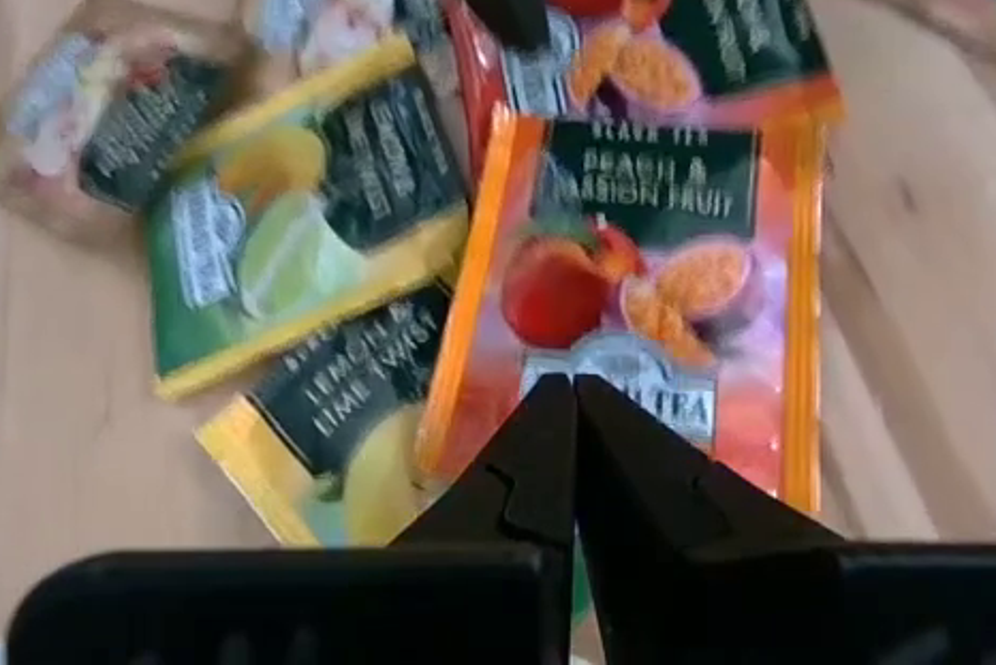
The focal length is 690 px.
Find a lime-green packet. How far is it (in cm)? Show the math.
Location: (310, 219)
Edge pixels: (152, 281), (448, 141)
Size in the image = √((448 - 152)² + (281 - 141)²) = 327 px
Real size ≈ 7.3 cm
Depth = focal length · real size / size in the image = 690 · 7.3 / 327 = 15.4 cm
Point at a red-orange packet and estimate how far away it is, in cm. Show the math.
Location: (637, 272)
Edge pixels: (455, 306), (818, 314)
Size in the image = √((818 - 455)² + (314 - 306)²) = 363 px
Real size ≈ 6.5 cm
Depth = focal length · real size / size in the image = 690 · 6.5 / 363 = 12.4 cm
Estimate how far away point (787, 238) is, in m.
0.13
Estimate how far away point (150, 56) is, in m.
0.18
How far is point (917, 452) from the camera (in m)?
0.11
